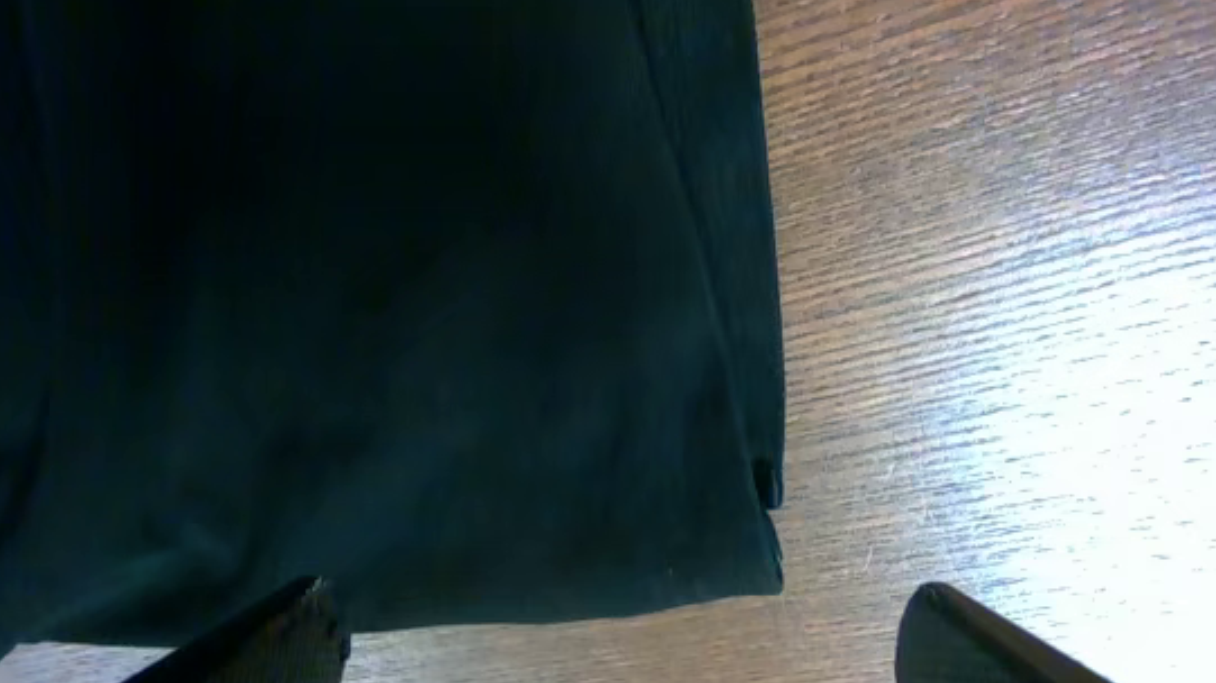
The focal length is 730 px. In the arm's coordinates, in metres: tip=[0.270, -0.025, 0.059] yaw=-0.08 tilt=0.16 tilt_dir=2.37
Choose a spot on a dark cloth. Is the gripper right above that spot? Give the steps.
Dark cloth: pixel (342, 293)
Going straight down, the gripper lands at: (658, 412)
Error right in the picture ≈ -0.070 m
Error up in the picture ≈ 0.023 m
Picture right, in the arm's axes = (cos(yaw), sin(yaw)) = (cos(-0.08), sin(-0.08)) = (0.997, -0.080)
Picture up, in the arm's axes = (-sin(yaw), cos(yaw)) = (0.080, 0.997)
Move = error right × picture right + error up × picture up = -0.070 × (0.997, -0.080) + 0.023 × (0.080, 0.997) = (-0.068, 0.029) m
Target = tip + move = (0.270, -0.025) + (-0.068, 0.029) = (0.202, 0.004) m
Length of the move = √((-0.068)² + 0.029²) = 0.074 m
Lined up (within 0.02 m)? 0.074 ≥ 0.02, so no
